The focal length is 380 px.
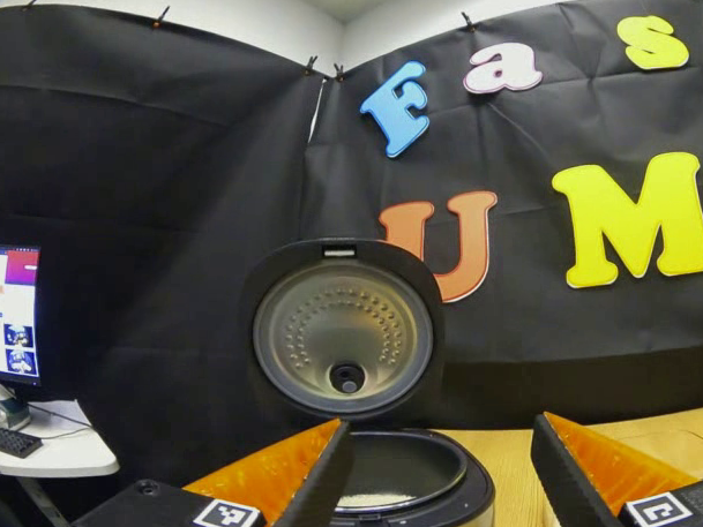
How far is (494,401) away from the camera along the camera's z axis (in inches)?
27.55

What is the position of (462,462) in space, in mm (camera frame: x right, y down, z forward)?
(85, 199, 266)

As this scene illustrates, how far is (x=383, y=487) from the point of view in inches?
14.36

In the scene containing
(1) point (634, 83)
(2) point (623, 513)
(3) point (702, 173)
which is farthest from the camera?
(1) point (634, 83)

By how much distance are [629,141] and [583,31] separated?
16.47 inches

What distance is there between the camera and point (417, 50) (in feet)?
3.284

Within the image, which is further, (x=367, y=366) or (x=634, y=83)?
(x=634, y=83)

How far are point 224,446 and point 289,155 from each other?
0.990 meters

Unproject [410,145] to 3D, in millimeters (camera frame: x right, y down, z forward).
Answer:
(150, -370, 961)

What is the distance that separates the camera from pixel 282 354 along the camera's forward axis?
0.387 metres

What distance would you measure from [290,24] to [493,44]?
4.132 feet

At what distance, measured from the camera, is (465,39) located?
2.923ft

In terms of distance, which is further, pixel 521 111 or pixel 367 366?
pixel 521 111

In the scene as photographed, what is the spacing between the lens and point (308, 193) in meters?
1.111

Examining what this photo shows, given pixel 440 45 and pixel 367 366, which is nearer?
pixel 367 366

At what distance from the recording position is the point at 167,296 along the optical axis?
86.4 centimetres

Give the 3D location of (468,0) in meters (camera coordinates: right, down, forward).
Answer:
(0.419, -1.365, 1.203)

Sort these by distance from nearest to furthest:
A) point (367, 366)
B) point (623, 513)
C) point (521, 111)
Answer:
point (623, 513), point (367, 366), point (521, 111)

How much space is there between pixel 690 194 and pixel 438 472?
2.316 feet

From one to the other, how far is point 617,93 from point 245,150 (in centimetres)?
100.6

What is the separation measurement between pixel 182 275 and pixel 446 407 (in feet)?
2.455

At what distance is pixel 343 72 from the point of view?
1206 mm

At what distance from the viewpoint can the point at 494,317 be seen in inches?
28.92
